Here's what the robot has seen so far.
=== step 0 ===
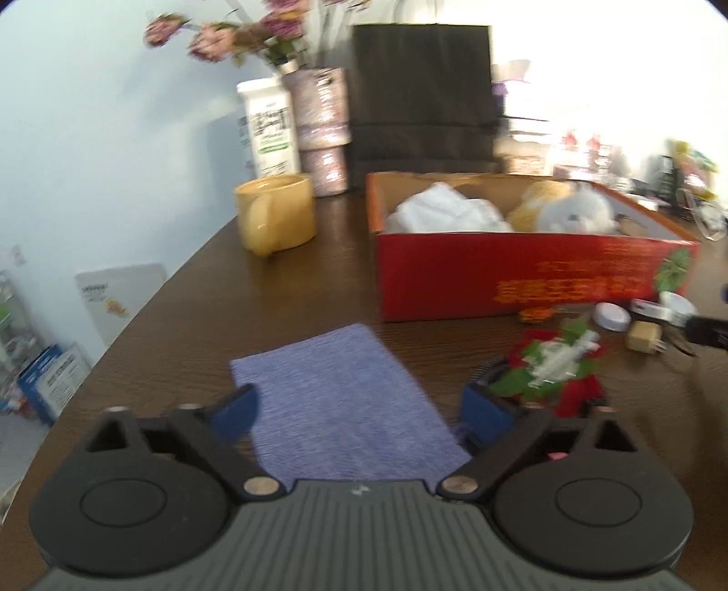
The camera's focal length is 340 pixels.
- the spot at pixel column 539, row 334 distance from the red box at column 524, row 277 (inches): 2.5
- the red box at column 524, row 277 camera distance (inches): 9.0
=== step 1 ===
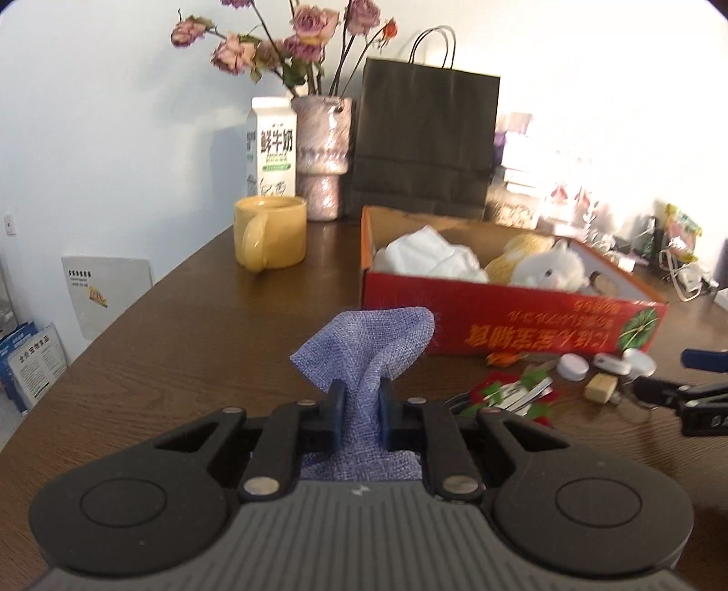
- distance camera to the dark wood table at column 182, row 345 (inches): 10.3
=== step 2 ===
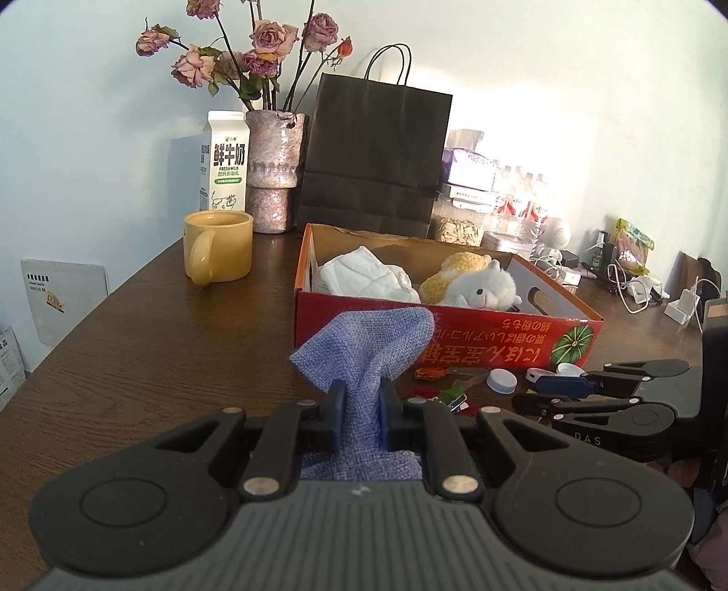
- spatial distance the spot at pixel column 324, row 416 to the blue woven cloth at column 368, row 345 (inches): 2.3
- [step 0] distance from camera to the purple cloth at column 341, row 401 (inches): 7.5
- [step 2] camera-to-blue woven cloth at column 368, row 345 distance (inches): 5.9
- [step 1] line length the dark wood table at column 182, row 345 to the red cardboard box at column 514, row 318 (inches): 10.9
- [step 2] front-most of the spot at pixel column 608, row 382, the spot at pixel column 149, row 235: spot at pixel column 608, row 382
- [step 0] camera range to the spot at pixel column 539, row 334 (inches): 7.0
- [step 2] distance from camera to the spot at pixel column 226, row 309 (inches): 14.1
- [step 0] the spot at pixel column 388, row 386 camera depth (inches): 7.7
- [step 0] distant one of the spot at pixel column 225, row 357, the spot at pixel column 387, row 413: spot at pixel column 225, row 357
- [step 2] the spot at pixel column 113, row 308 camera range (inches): 12.4
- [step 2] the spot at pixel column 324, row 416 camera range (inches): 3.8
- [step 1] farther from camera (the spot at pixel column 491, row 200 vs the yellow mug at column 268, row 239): spot at pixel column 491, row 200
